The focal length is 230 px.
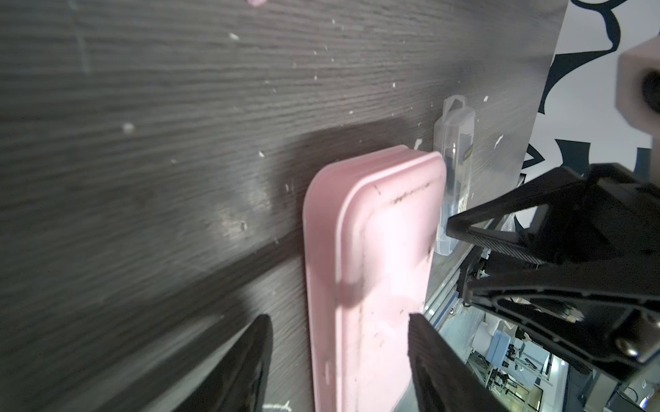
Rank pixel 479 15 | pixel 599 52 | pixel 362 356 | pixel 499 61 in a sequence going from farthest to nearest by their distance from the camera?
pixel 599 52
pixel 499 61
pixel 479 15
pixel 362 356

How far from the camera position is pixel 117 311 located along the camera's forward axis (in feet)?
0.22

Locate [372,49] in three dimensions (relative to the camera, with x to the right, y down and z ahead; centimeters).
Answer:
(2.0, -6.7, 10.4)

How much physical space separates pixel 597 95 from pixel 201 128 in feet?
2.37

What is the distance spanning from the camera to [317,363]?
0.13m

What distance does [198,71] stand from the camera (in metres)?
0.06

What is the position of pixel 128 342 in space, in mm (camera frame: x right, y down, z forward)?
(-59, 37, 72)

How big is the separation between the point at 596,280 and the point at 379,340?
0.10m

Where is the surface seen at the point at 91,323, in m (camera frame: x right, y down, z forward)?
(-0.063, 0.029, 0.064)

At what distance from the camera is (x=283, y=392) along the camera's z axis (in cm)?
13.1

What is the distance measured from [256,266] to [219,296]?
16mm

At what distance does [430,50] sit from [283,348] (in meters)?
0.18

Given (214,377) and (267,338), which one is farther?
(267,338)

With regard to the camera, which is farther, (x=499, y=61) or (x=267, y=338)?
(x=499, y=61)

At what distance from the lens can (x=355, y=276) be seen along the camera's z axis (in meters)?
0.09

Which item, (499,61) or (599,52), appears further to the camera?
(599,52)

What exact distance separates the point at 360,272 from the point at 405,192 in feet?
0.12

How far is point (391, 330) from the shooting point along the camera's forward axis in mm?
132

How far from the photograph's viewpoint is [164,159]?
64 mm

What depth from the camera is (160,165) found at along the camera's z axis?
0.06m

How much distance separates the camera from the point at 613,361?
0.10 meters

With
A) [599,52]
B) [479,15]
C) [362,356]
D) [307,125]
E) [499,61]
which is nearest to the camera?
[307,125]

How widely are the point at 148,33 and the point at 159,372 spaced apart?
94 mm
